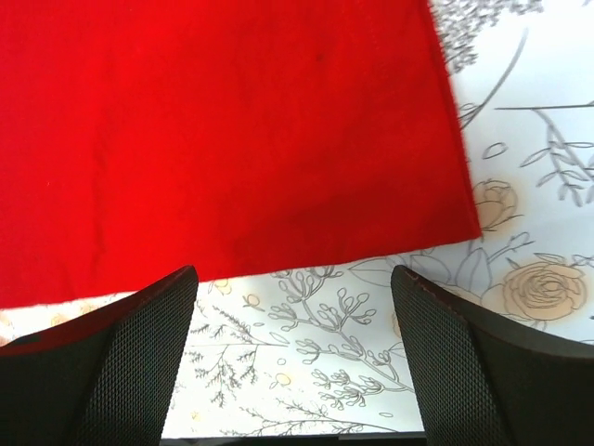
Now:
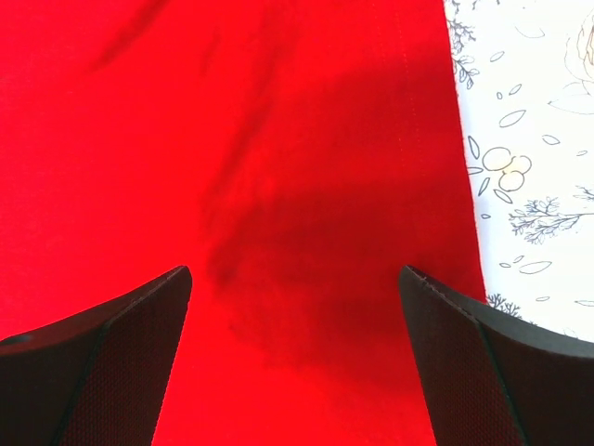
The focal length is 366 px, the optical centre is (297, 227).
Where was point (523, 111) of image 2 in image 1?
out of view
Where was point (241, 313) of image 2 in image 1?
out of view
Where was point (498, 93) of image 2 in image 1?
out of view
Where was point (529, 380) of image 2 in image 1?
on the gripper
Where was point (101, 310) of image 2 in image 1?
on the gripper
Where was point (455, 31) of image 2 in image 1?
out of view
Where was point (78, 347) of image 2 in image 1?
on the gripper
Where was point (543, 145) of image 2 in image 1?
out of view
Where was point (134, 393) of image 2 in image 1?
on the gripper
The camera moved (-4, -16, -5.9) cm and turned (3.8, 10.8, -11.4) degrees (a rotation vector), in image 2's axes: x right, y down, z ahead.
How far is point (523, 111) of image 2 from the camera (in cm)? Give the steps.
In image 1: out of view, so can't triangulate
Estimated depth: about 12.3 cm
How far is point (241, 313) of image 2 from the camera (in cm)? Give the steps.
In image 1: out of view, so can't triangulate
Estimated depth: about 17.6 cm
